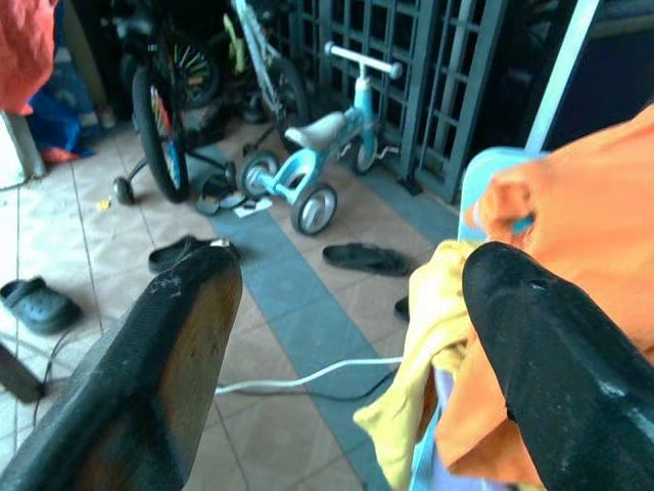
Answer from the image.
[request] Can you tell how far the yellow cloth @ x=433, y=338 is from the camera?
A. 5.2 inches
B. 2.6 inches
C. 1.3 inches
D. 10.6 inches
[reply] D
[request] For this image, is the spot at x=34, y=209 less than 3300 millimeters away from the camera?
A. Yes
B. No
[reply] A
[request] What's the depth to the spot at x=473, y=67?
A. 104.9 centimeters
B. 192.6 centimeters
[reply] A
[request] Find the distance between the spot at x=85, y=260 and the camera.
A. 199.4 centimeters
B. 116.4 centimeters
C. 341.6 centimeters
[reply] B
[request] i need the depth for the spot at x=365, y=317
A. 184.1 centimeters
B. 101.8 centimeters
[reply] B
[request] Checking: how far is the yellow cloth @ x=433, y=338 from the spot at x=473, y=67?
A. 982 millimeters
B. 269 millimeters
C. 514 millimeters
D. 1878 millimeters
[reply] A
